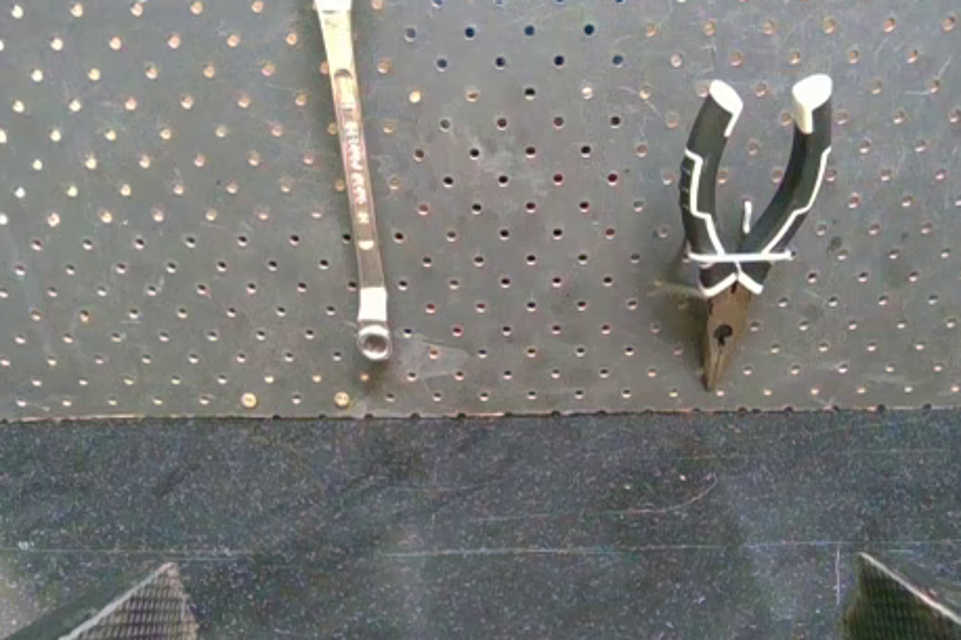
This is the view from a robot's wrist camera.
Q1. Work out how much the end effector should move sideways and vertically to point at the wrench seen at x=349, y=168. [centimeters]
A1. Left by 8.3 cm, up by 1.0 cm

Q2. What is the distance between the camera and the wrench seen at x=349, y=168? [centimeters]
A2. 30.5 cm

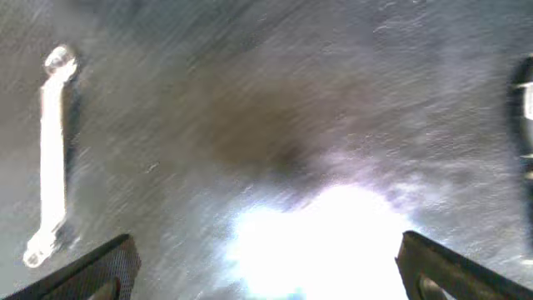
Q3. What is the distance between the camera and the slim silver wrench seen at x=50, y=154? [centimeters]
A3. 25.9 cm

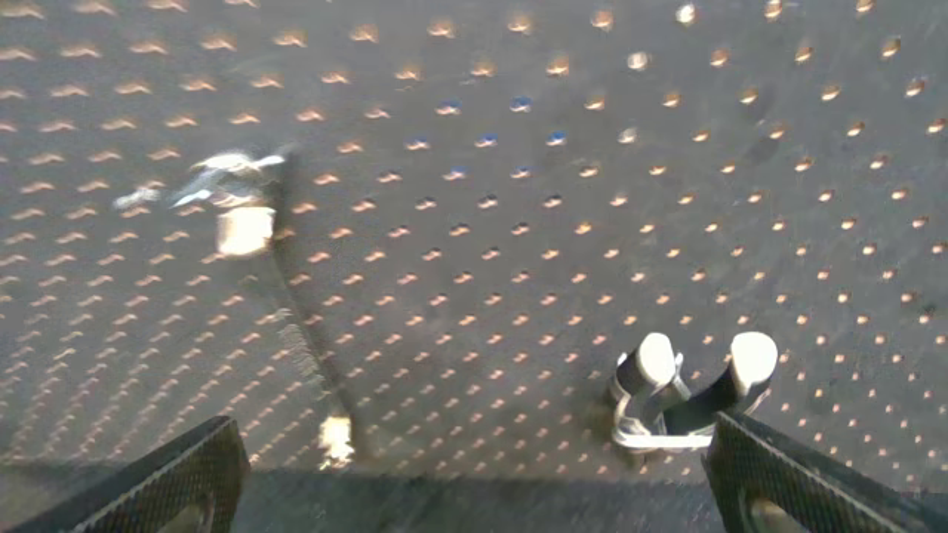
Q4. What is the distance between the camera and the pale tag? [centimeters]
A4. 17.6 cm

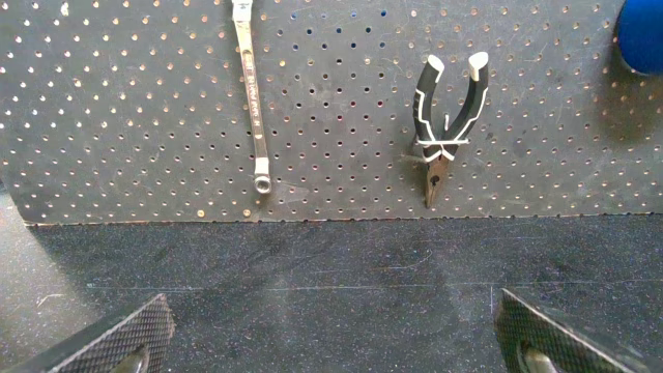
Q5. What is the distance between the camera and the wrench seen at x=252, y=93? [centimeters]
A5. 30.2 cm

